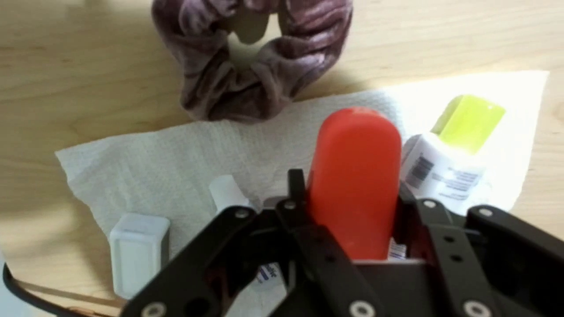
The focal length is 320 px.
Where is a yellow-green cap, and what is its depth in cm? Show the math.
Location: (470, 117)
Endpoints: (446, 107), (489, 135)
Size in the image = sqrt((489 - 446)**2 + (135 - 107)**2) = 51 px
Physical size ~ 2.7 cm
Distance = focal length * physical size / size in the image = 320 * 2.7 / 51 = 16.9 cm
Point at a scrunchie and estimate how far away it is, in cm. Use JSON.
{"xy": [245, 96], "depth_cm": 16.4}
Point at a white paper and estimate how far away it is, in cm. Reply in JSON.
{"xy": [143, 173], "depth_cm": 20.5}
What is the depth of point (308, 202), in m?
0.14
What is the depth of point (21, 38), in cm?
17.5
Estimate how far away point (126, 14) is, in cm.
16.9
